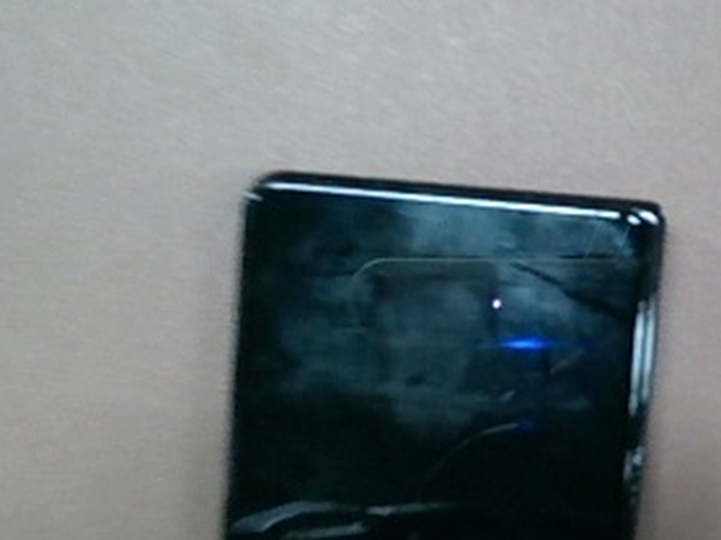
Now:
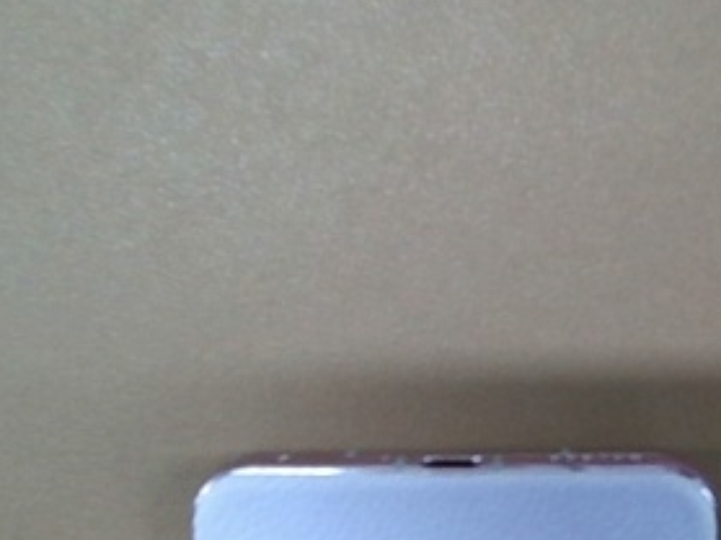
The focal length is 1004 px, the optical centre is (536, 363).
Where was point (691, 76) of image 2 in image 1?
out of view
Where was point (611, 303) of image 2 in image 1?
out of view
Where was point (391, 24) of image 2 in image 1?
out of view
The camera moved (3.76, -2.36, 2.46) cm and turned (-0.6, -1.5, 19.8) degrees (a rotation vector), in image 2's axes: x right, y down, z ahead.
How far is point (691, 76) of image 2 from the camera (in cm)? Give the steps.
In image 1: out of view, so can't triangulate
Depth ≈ 15.0 cm
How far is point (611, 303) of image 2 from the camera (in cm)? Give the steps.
In image 1: out of view, so can't triangulate
Depth ≈ 15.3 cm
